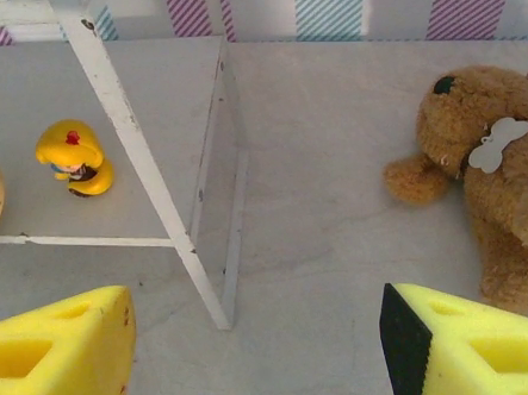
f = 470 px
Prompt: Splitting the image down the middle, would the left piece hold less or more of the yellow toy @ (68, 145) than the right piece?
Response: More.

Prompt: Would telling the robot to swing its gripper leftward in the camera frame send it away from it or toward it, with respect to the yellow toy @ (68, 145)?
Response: Toward it.

